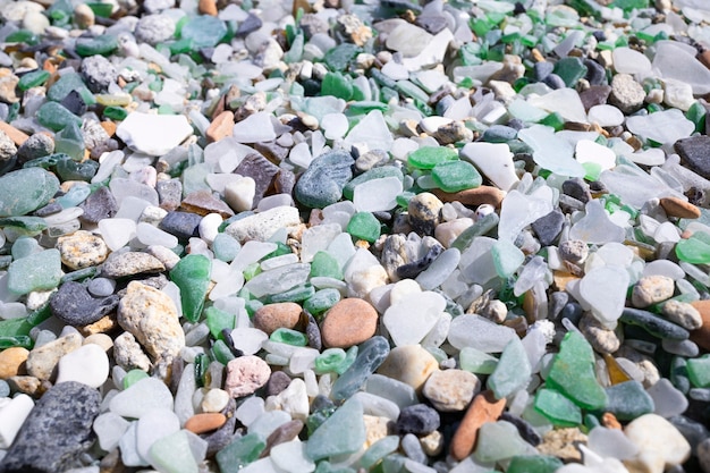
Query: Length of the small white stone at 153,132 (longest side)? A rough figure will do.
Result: 1 inch
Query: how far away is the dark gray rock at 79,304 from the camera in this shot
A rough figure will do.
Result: 13 inches
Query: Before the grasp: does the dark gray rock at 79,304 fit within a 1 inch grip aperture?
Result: yes
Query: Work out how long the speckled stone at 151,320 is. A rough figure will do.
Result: 1 inch
